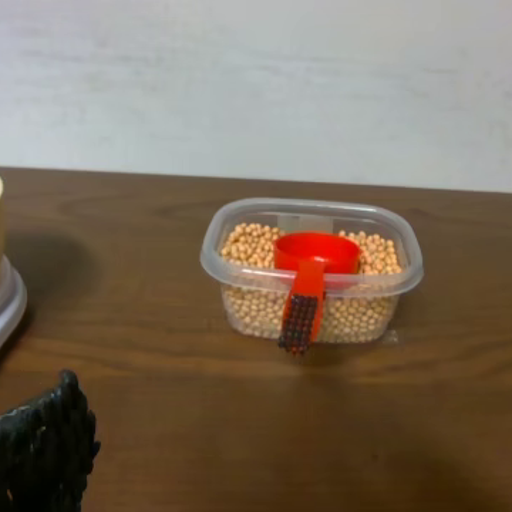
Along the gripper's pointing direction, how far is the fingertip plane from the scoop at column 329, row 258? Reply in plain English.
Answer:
Looking down the gripper's axis, the fingertips are behind the scoop at column 329, row 258 by 24.3 cm.
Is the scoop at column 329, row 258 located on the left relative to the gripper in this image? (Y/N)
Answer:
N
